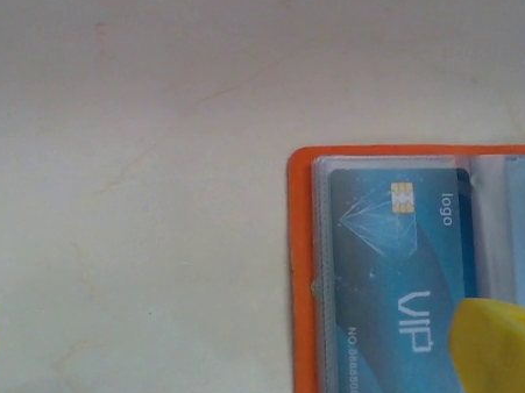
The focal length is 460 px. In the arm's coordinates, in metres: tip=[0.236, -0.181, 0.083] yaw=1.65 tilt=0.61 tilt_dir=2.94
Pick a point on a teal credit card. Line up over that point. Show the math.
Teal credit card: at (397, 283)
Going straight down, the gripper lands at: (183, 279)
Gap right in the picture ≈ 0.074 m
Gap up in the picture ≈ -0.003 m
Picture right, in the arm's axes = (cos(yaw), sin(yaw)) = (cos(1.65), sin(1.65)) = (-0.079, 0.997)
Picture up, in the arm's axes = (-sin(yaw), cos(yaw)) = (-0.997, -0.079)
Move = gap right × picture right + gap up × picture up = 0.074 × (-0.079, 0.997) + (-0.003) × (-0.997, -0.079) = (-0.003, 0.074) m
Goal = tip + move = (0.236, -0.181) + (-0.003, 0.074) = (0.233, -0.107) m
Distance to move = √((-0.003)² + 0.074²) = 0.074 m
Lined up before moving (within 0.02 m)? 0.074 ≥ 0.02, so no
